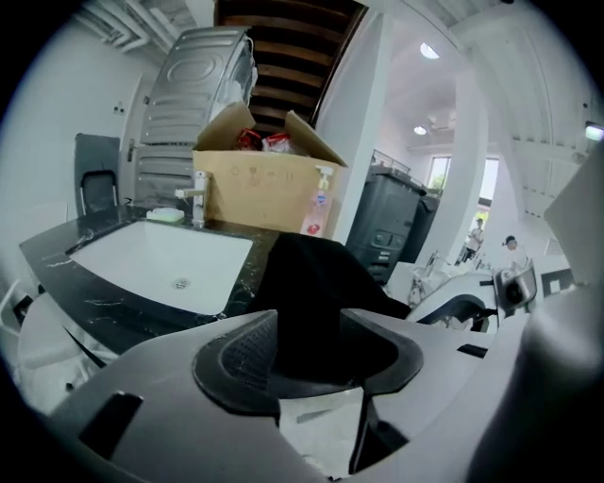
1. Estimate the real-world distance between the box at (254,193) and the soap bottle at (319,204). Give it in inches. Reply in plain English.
8.8 inches or so.
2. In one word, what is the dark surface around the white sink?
Countertop
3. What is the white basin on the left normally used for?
Washing hands or items
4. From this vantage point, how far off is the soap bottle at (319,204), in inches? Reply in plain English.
Somewhere near 17.6 inches.
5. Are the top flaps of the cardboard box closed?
No, they are open
